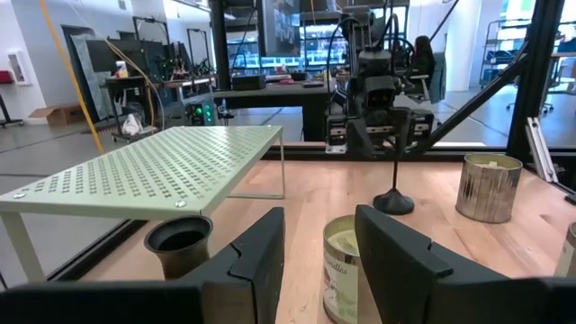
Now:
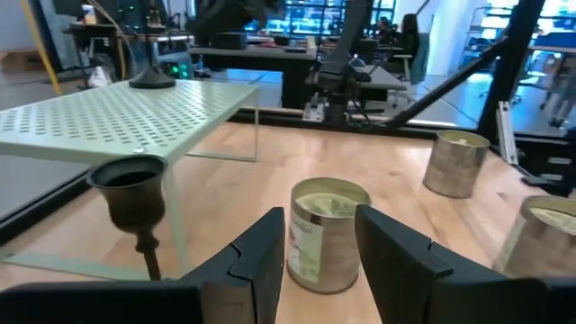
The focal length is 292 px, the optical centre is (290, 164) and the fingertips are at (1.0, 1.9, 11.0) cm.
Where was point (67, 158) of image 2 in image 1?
[118, 215]
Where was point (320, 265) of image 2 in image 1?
[358, 305]
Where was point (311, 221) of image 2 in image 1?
[345, 261]
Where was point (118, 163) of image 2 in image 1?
[168, 225]
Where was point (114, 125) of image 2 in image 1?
[155, 179]
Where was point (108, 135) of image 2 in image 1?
[151, 190]
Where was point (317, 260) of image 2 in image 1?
[354, 301]
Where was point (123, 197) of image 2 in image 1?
[176, 259]
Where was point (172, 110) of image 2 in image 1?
[204, 159]
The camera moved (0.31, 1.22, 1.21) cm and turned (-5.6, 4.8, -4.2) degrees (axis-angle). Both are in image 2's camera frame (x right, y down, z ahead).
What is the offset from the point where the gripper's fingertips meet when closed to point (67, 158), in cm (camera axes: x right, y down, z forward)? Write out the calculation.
Same point in image 1: (118, 215)
Lens distortion: small
Corrected for the turn = (118, 215) rotated by (5.6, -4.8, 4.2) degrees = (83, 174)
Shift in x = 83 − 67 = 16 px
Pixels from centre = 83 − 290 = -207 px
Depth = (focal length × move right − pixels from centre × move ahead) ÷ shift = (292 × 0.31 − (-207) × 1.21) ÷ 16 = (90.52 − (-250.47)) ÷ 16 = 340.99 ÷ 16 = 21.3 cm
Right of the camera ≈ -16.5 cm
Down from the camera ≈ -0.4 cm
Offset = (right, down, depth) − fingertips = (-16.5, -0.4, 21.3) − (1.0, 1.9, 11.0) = (-17.5, -2.3, 10.3) cm
Between the fingers? no
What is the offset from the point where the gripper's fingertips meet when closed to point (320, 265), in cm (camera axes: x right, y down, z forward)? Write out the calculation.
Same point in image 1: (358, 305)
Lens distortion: small
Corrected for the turn = (358, 305) rotated by (5.6, -4.8, 4.2) degrees = (322, 273)
Shift in y = 273 − 265 = 8 px, too small to triangulate
Depth ≈ 25.7 cm
Right of the camera = (x − centre x) × depth ÷ focal length = (320 − 290) × 25.7 ÷ 292 = 2.6 cm
Down from the camera = (y − centre y) × depth ÷ focal length = (265 − 164) × 25.7 ÷ 292 = 8.9 cm
Offset = (right, down, depth) − fingertips = (2.6, 8.9, 25.7) − (1.0, 1.9, 11.0) = (1.6, 7.0, 14.7) cm
Between the fingers? no
